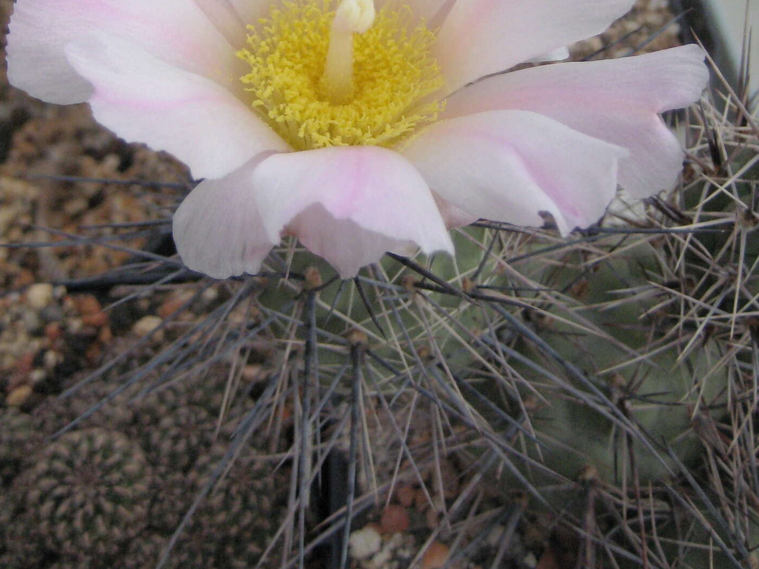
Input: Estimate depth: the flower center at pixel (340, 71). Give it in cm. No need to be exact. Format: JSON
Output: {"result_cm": 13}
